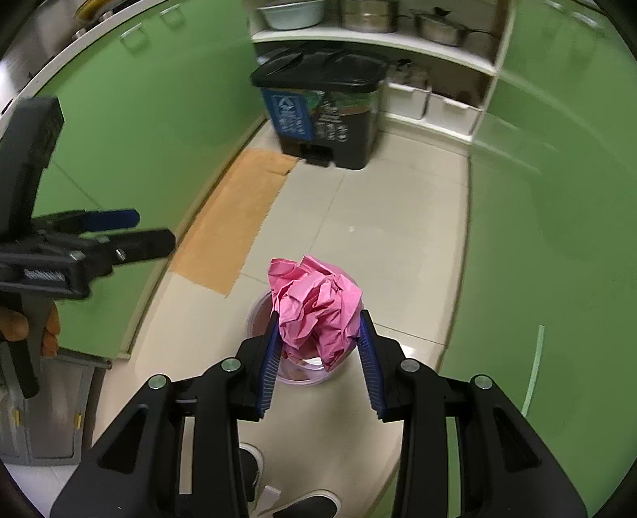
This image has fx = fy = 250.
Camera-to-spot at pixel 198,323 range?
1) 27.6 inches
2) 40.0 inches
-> 1
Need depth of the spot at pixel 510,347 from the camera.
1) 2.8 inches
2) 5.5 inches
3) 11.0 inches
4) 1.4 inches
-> 3
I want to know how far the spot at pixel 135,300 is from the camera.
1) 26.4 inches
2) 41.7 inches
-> 1
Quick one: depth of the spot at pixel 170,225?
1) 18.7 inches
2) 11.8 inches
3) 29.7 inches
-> 3
